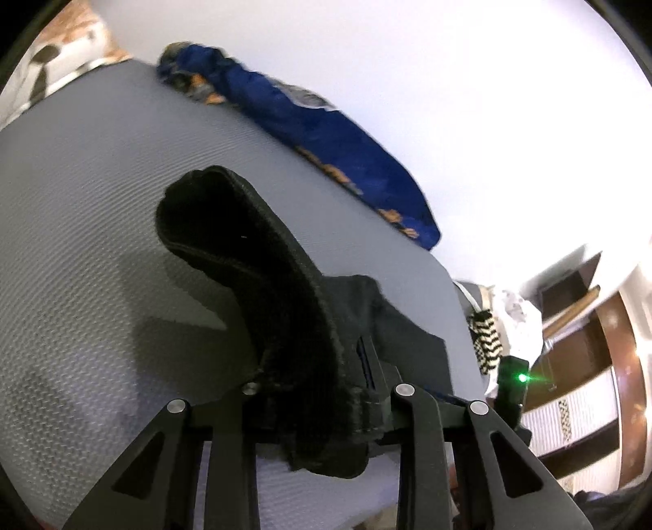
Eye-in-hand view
Question: Say which is nearer to the lens: the surface at [405, 198] or the surface at [157, 336].
Answer: surface at [157, 336]

Question: Relative to the camera, is the surface at [380, 187] farther off than the surface at [274, 189]? Answer yes or no.
Answer: Yes

Question: what depth is the surface at [385, 189] at
Measure in centimeters.
Answer: 52.0

